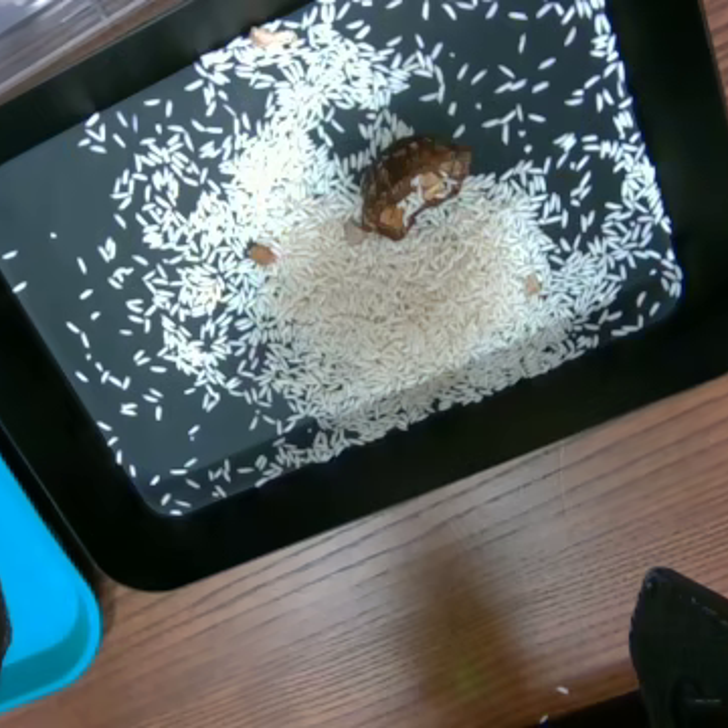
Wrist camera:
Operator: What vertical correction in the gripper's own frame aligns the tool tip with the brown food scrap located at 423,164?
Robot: Up: 3.8 centimetres.
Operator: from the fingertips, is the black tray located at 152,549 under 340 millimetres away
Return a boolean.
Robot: True
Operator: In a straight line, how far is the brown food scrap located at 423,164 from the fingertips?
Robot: 17.4 centimetres.
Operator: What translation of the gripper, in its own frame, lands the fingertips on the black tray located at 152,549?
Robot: Left: 7.2 centimetres; down: 12.3 centimetres; forward: 15.4 centimetres.
